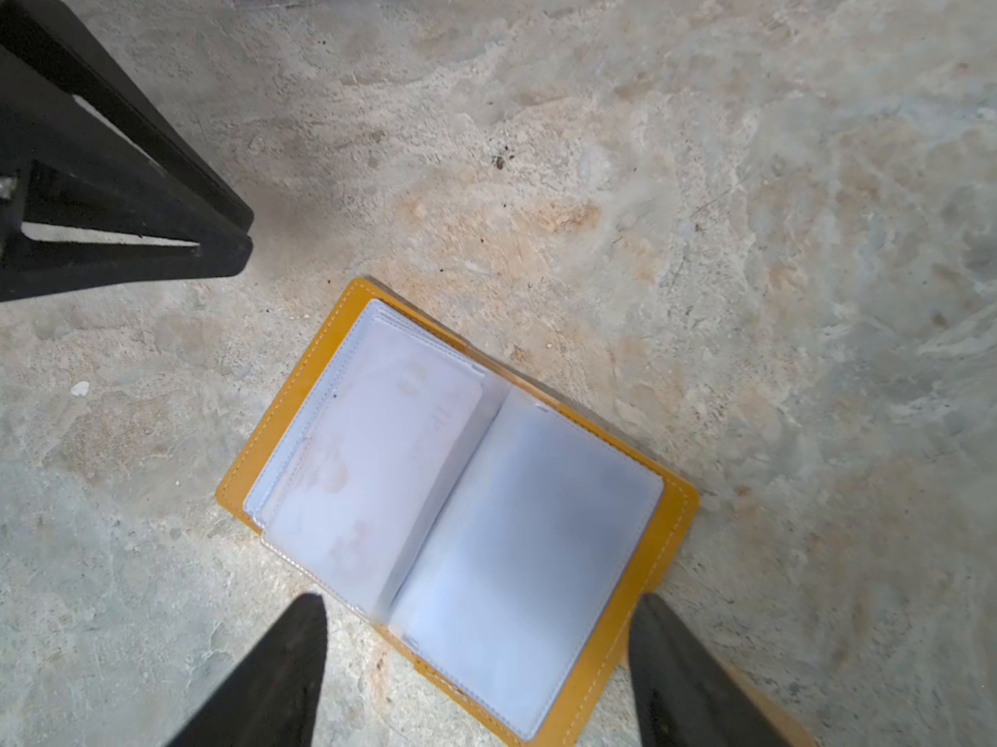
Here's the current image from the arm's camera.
Along where the gripper points, the separation between its tips and the mustard-yellow leather-look booklet card holder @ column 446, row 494 is 3 inches.
